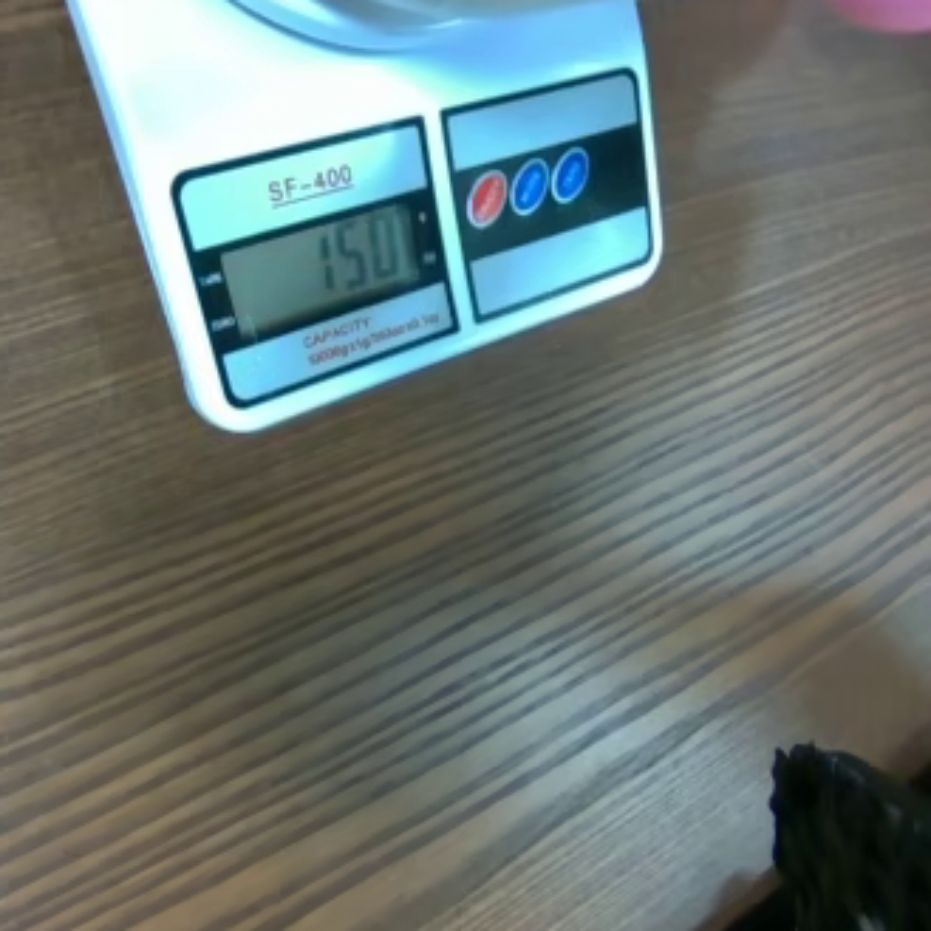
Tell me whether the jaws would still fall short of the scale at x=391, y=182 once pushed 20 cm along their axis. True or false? false
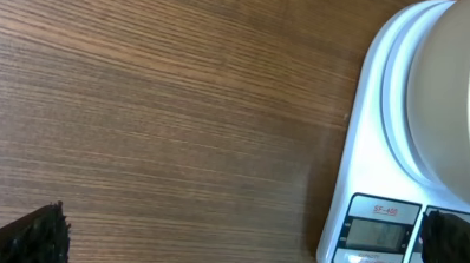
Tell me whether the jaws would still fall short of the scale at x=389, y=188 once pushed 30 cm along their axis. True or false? false
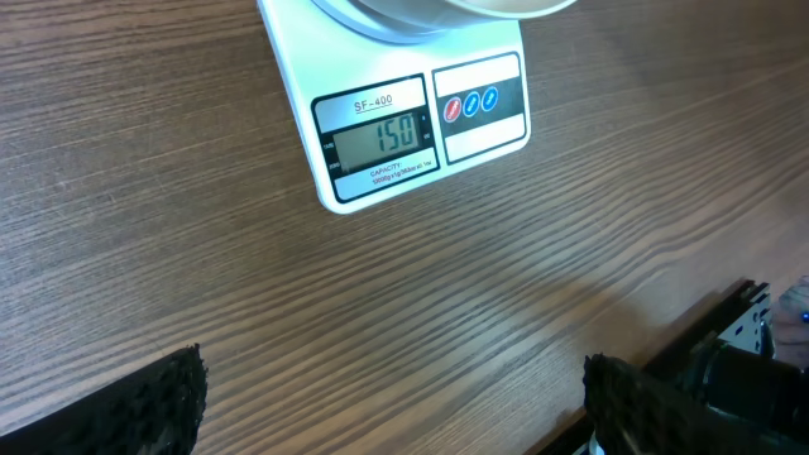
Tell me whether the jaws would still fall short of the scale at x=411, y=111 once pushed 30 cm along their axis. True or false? false
